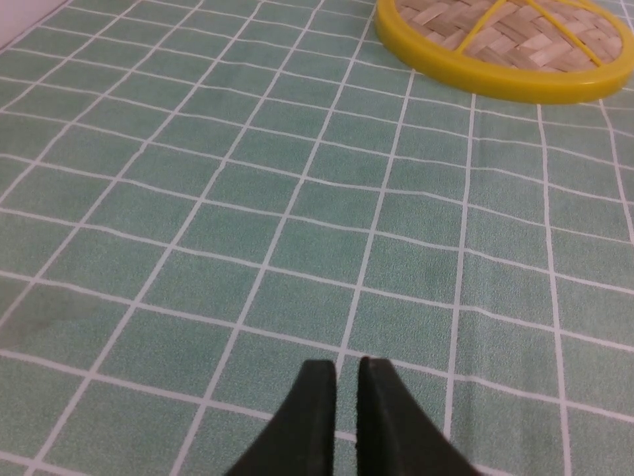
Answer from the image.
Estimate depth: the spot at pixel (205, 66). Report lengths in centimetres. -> 42.7 centimetres
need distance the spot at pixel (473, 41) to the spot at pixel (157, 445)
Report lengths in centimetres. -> 35.7 centimetres
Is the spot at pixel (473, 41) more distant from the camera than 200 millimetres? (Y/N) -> Y
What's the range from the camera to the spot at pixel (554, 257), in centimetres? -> 31.2 centimetres
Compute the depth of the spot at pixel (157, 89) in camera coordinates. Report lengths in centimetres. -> 39.9 centimetres
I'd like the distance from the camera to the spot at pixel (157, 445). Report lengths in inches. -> 8.5 inches
